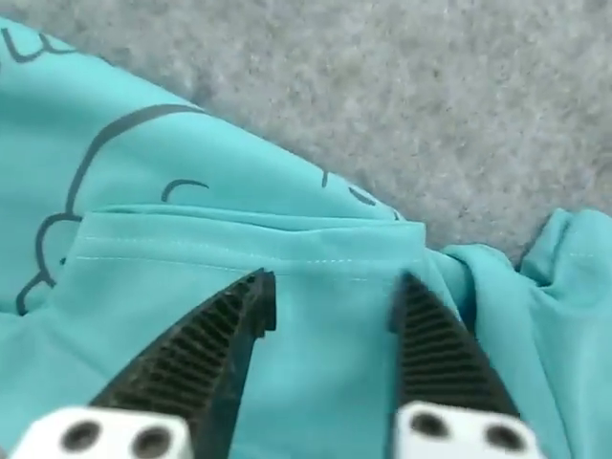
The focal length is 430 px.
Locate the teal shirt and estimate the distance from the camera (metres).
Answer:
(190, 210), 0.134 metres

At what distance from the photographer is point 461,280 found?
0.438 ft

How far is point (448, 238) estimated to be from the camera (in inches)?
5.90

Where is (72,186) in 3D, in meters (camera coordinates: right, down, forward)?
(-0.071, -0.012, 0.136)

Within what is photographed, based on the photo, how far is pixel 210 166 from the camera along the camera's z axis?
0.130m

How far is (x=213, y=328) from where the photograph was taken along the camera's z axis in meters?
0.104

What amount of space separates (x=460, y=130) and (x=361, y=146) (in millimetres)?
33

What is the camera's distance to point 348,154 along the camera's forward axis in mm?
145

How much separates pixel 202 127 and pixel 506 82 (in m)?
0.097

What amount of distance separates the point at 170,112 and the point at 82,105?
0.083 feet

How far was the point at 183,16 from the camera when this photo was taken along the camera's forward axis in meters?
0.138

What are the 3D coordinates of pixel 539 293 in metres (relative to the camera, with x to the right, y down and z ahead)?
(0.071, 0.020, 0.130)

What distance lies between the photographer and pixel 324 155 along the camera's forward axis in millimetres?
145

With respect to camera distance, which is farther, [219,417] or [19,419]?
[19,419]

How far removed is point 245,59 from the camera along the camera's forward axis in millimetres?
140

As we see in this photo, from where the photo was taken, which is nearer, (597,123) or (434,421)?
(434,421)

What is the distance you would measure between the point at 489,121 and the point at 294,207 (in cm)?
7.1
